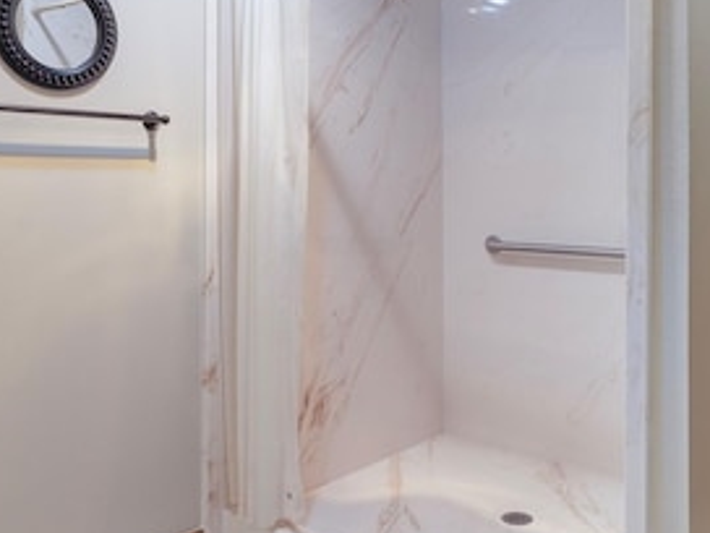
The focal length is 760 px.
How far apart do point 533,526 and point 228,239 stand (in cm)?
135

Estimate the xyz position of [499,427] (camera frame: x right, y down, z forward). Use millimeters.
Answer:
(621, 664, 3216)

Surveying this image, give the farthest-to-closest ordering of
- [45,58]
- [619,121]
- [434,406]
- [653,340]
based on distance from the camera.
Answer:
[434,406] > [619,121] > [45,58] > [653,340]

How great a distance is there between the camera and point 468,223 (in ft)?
10.6

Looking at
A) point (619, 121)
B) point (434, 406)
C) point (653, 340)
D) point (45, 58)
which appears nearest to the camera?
point (653, 340)

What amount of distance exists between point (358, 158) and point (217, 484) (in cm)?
125

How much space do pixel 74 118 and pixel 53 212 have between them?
26 cm

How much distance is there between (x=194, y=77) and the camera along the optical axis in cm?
239

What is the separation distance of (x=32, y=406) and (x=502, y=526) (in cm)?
146

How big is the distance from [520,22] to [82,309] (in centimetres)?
194

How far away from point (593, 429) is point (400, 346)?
2.73 ft

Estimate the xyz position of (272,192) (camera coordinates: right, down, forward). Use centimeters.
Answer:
(-23, -23, 230)

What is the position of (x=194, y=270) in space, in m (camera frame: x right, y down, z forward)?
(-0.48, 0.00, 2.46)

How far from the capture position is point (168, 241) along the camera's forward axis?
7.83 feet

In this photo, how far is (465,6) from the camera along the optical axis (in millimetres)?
3137

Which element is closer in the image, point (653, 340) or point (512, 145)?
point (653, 340)

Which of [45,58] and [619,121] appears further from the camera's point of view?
[619,121]

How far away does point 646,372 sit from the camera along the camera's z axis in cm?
154

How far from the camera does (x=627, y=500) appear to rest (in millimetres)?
1587

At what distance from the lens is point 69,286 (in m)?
2.20

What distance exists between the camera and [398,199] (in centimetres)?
312

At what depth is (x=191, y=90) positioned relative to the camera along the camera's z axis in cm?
239

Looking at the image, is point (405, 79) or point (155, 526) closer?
point (155, 526)
